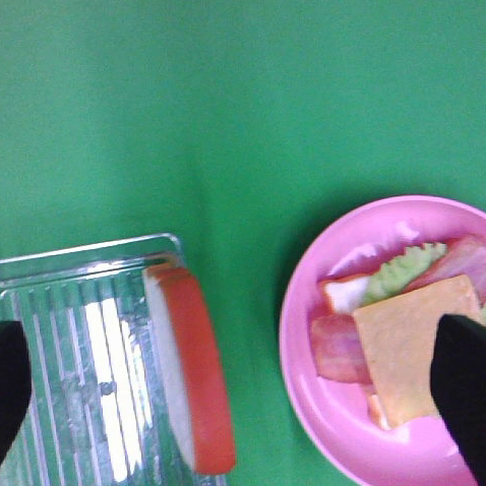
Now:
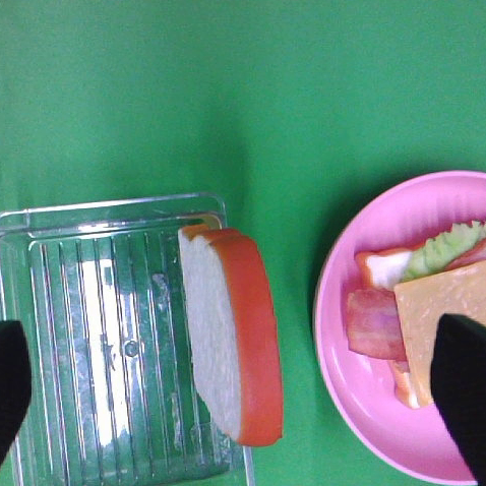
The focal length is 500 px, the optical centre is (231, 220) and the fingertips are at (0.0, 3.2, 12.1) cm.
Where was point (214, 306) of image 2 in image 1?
[166, 343]
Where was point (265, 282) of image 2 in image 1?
[207, 318]
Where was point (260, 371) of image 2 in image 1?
[207, 403]
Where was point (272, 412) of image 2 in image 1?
[223, 440]
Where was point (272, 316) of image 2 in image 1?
[216, 350]
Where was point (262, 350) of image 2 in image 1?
[207, 382]
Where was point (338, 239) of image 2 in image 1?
[296, 268]
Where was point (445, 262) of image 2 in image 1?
[402, 285]
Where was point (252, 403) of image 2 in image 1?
[203, 433]
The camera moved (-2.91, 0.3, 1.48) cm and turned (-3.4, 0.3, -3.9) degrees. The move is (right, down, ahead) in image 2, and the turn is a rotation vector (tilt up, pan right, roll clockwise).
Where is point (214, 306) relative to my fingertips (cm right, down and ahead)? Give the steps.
Match in image 1: (166, 343)
Lens distortion: small
With the camera's turn undone = (166, 343) rotated by (3.4, -0.3, 3.9) degrees = (157, 307)
Parallax in x = 157 - 214 = -57 px
Pixels from centre = 157 - 231 = -74 px
Depth = (focal length * move right - pixels from centre * move ahead) / parallax = (500 * (-2.91) - (-74) * 1.48) / (-57) = (-1455 - (-109.52)) / (-57) = -1345.48 / (-57) = 23.6 cm
Right of the camera = (x - centre x) * depth / focal length = (214 - 231) * 23.6 / 500 = -0.8 cm
Down from the camera = (y - centre y) * depth / focal length = (306 - 220) * 23.6 / 500 = 4.1 cm
Offset = (right, down, depth) - fingertips = (-0.8, 4.1, 23.6) - (0.0, 3.2, 12.1) = (-0.8, 0.9, 11.5) cm
Between the fingers? no
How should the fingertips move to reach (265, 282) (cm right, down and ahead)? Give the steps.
Match in image 1: (207, 318)
Lens distortion: small
With the camera's turn undone = (207, 318) rotated by (3.4, -0.3, 3.9) degrees = (199, 286)
Parallax in x = 199 - 265 = -66 px
Pixels from centre = 199 - 231 = -32 px
Depth = (focal length * move right - pixels from centre * move ahead) / parallax = (500 * (-2.91) - (-32) * 1.48) / (-66) = (-1455 - (-47.36)) / (-66) = -1407.64 / (-66) = 21.3 cm
Right of the camera = (x - centre x) * depth / focal length = (265 - 231) * 21.3 / 500 = 1.4 cm
Down from the camera = (y - centre y) * depth / focal length = (282 - 220) * 21.3 / 500 = 2.6 cm
Offset = (right, down, depth) - fingertips = (1.4, 2.6, 21.3) - (0.0, 3.2, 12.1) = (1.4, -0.6, 9.2) cm
Between the fingers? no
